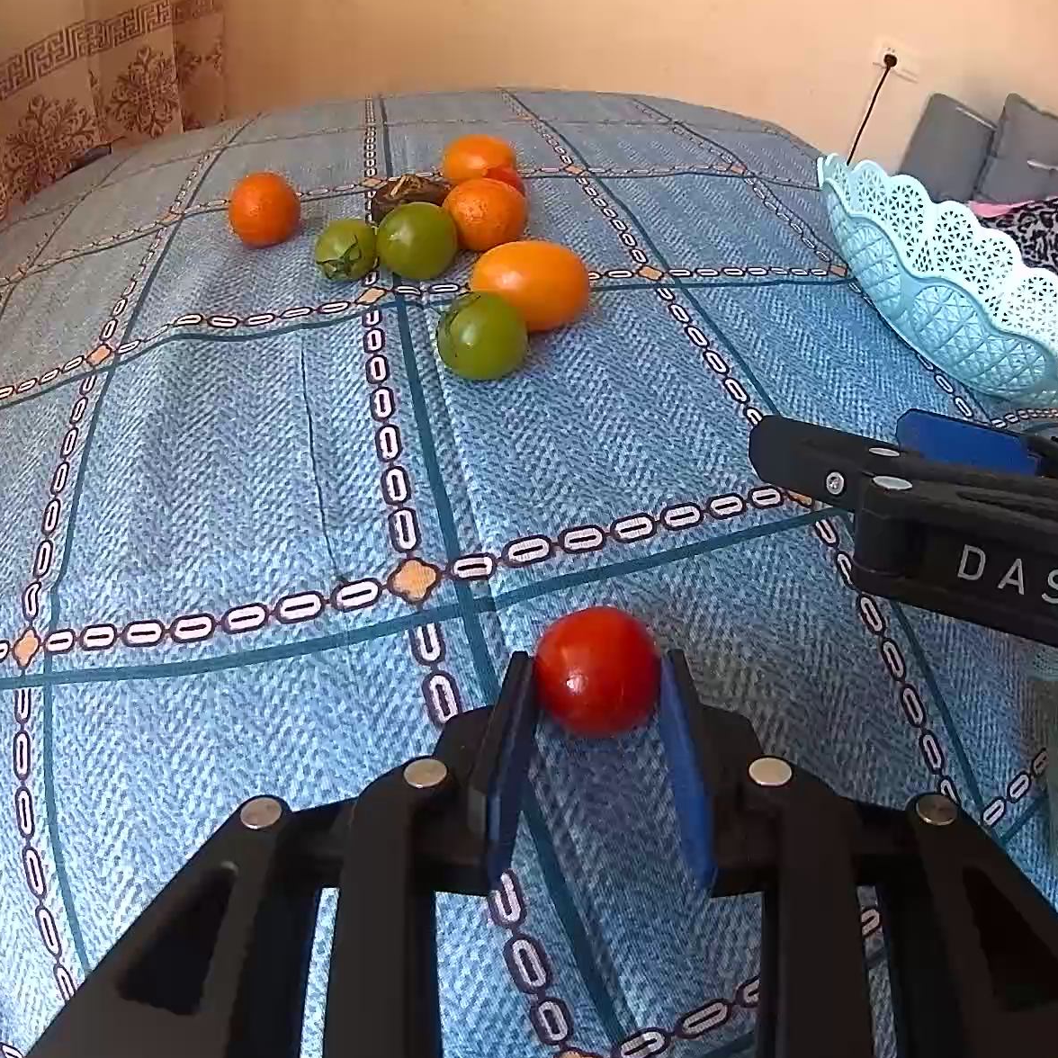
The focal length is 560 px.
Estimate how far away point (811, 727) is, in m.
0.13
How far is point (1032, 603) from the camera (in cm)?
7.2
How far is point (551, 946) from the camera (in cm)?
9.1
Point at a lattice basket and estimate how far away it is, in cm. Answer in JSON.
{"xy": [950, 283], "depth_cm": 16.7}
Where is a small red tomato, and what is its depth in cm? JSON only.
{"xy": [595, 669], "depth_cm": 11.1}
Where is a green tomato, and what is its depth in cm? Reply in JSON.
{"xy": [479, 332], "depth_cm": 16.4}
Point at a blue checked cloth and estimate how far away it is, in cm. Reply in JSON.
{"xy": [210, 543], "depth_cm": 12.9}
